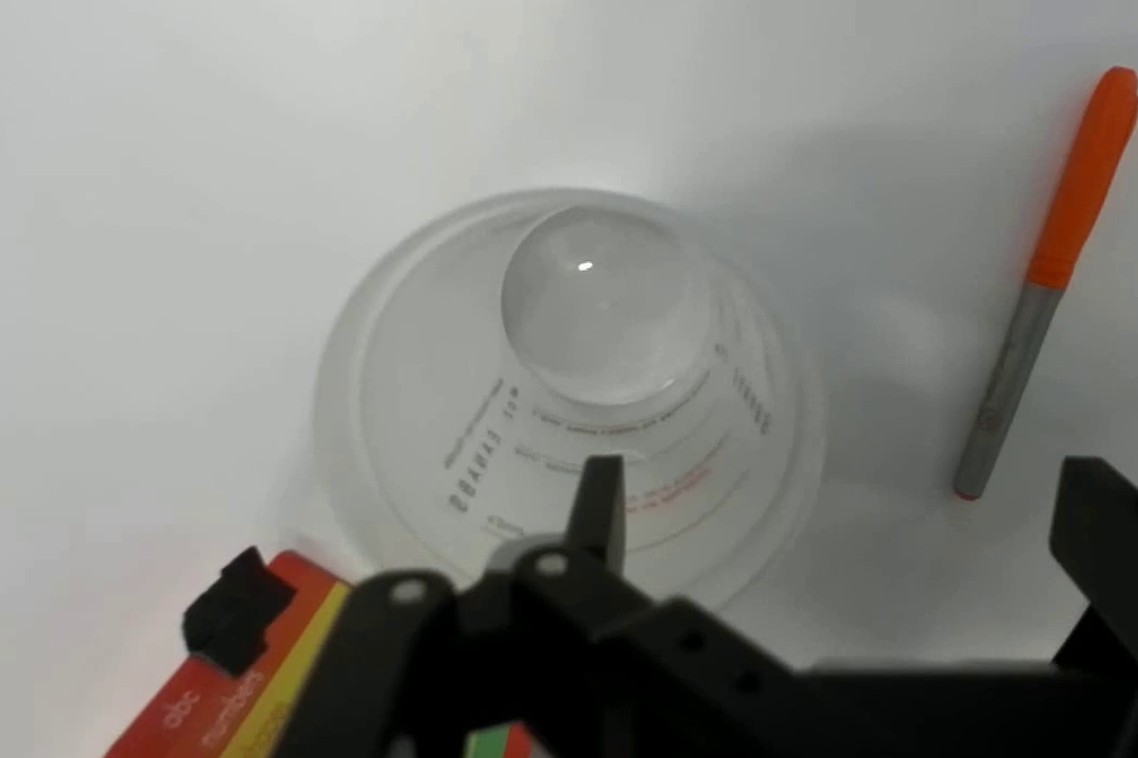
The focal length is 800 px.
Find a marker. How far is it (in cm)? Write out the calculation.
Position in the image: (1035, 299)
Edges: (959, 495), (1129, 69)
Size in pixels = √((1129 - 959)² + (495 - 69)²) = 459 px
Physical size ≈ 14.1 cm
Distance from the camera = focal length × physical size / size in pixels = 800 × 14.1 / 459 = 24.6 cm
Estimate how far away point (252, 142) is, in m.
0.236
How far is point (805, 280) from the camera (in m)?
0.255
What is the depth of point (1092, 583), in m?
0.146
